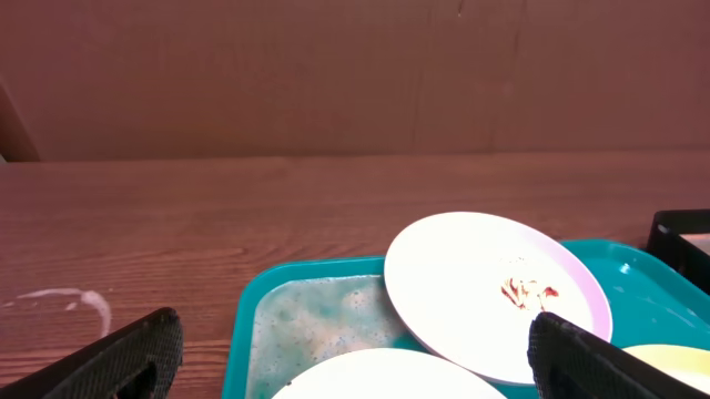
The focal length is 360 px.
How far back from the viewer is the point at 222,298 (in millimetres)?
334

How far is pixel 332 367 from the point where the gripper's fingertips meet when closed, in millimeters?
133

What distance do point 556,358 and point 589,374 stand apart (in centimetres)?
1.2

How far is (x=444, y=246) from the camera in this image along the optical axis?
1.199ft

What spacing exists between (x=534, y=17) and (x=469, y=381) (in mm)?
535

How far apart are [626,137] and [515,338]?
56.7cm

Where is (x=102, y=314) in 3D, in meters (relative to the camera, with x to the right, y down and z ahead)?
(-0.225, 0.101, 0.315)

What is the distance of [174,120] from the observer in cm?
58.5

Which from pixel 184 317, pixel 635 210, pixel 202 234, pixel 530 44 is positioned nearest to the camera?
pixel 184 317

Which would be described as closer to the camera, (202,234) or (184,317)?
(184,317)

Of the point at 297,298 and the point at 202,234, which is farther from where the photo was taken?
the point at 202,234

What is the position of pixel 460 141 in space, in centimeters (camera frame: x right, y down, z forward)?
(18.3, -10.4, 63.3)

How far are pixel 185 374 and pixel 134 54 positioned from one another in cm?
47.7

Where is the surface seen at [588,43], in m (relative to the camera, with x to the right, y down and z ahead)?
(0.363, -0.246, 0.559)

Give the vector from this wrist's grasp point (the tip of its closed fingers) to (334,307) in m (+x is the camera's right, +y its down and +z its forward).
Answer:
(-0.019, 0.060, 0.219)

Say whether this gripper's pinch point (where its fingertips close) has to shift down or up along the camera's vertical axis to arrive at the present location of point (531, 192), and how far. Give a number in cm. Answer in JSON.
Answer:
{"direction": "up", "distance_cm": 4.6}

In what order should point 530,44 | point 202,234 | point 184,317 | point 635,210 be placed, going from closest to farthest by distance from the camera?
point 184,317, point 202,234, point 635,210, point 530,44

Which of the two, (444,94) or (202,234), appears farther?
(444,94)

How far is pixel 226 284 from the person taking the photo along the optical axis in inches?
13.76

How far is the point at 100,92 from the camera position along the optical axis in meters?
0.55

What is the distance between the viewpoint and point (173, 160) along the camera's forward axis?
0.60 m

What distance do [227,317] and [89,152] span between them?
0.49m

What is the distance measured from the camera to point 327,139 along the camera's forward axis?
617 millimetres

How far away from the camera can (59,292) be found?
337 millimetres

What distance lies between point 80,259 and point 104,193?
154mm

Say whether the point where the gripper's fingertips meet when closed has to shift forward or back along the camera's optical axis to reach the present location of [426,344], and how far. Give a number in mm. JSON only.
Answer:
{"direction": "forward", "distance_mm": 159}

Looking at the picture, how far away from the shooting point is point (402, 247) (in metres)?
0.34
